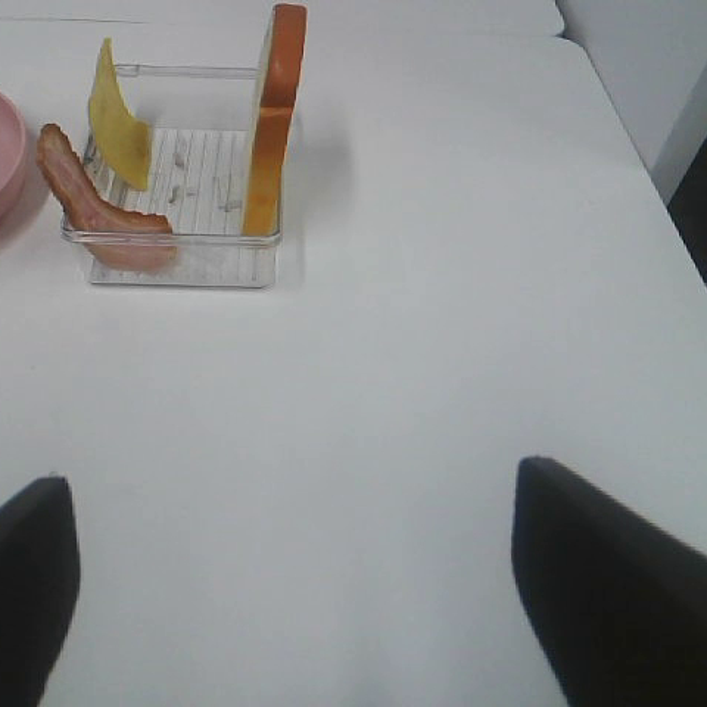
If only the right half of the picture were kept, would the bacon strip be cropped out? yes
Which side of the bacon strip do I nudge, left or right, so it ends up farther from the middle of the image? right
